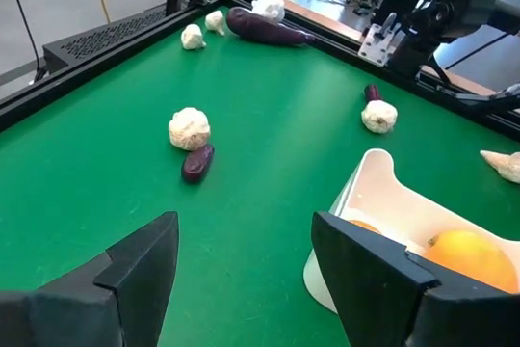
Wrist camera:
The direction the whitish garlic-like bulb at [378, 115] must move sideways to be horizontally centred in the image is left.
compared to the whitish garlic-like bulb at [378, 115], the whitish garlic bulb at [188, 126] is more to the left in this shot.
